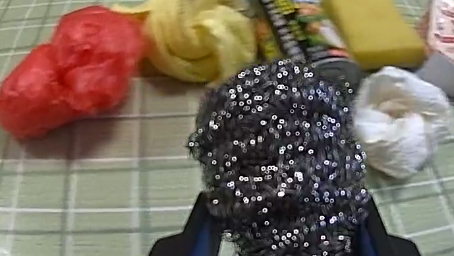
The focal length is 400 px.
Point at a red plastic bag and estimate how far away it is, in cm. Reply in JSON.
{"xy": [70, 68], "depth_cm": 19.5}
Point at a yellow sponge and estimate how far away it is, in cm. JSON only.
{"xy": [370, 26], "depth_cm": 30.7}
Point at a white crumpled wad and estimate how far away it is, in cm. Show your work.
Position in the image: (400, 128)
Endpoints: (370, 168), (421, 79)
Apparent size = √((421 − 370)² + (168 − 79)²) = 103 px
True size ≈ 6.3 cm
Depth = focal length × true size ÷ apparent size = 400 × 6.3 ÷ 103 = 24.5 cm
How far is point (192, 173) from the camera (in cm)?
21.9
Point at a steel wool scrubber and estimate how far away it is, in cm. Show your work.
Position in the image: (284, 167)
Endpoints: (210, 212), (367, 189)
Apparent size = √((367 − 210)² + (212 − 189)²) = 159 px
True size ≈ 4.1 cm
Depth = focal length × true size ÷ apparent size = 400 × 4.1 ÷ 159 = 10.3 cm
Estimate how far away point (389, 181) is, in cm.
23.7
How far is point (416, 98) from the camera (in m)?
0.235
